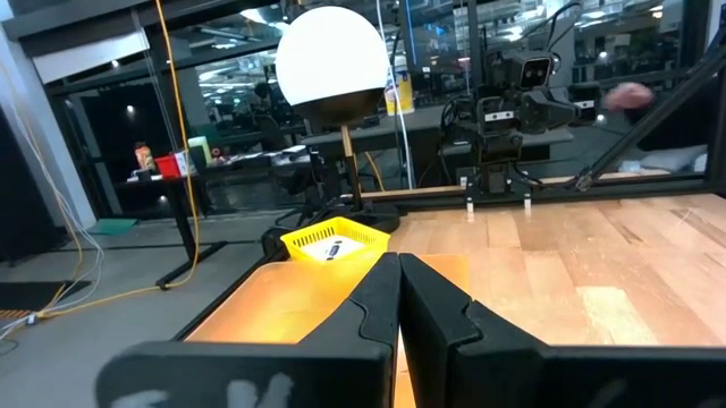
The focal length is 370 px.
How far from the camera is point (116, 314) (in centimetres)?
239.6

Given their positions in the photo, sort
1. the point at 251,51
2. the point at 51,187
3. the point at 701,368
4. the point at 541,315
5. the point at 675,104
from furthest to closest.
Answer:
1. the point at 51,187
2. the point at 251,51
3. the point at 675,104
4. the point at 541,315
5. the point at 701,368

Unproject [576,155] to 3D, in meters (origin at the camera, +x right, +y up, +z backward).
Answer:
(0.566, 0.140, -0.984)

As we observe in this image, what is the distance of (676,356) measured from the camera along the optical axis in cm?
3.5

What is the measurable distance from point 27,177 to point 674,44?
614.1 centimetres

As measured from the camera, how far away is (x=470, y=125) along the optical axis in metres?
0.664

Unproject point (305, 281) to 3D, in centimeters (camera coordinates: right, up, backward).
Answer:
(-7.6, -9.2, -45.7)

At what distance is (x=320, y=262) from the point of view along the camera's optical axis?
45.2 centimetres

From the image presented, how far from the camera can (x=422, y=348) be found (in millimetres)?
78

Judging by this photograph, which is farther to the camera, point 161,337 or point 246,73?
point 246,73

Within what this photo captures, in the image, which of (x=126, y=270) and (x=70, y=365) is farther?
(x=126, y=270)

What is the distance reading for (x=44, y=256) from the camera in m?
3.829

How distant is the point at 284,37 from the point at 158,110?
13.099 ft

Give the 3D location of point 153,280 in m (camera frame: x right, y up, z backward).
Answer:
(-1.645, -0.562, -2.815)

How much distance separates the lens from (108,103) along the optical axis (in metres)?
4.010

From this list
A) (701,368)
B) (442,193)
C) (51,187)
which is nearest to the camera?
(701,368)

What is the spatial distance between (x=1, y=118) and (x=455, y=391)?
5.239 m

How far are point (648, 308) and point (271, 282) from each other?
417mm

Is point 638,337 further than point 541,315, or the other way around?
point 541,315

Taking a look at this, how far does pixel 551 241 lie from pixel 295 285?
378 millimetres

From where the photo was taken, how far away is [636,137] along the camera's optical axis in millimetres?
616

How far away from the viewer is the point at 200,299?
2.389m

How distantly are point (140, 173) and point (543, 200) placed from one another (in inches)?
105.23
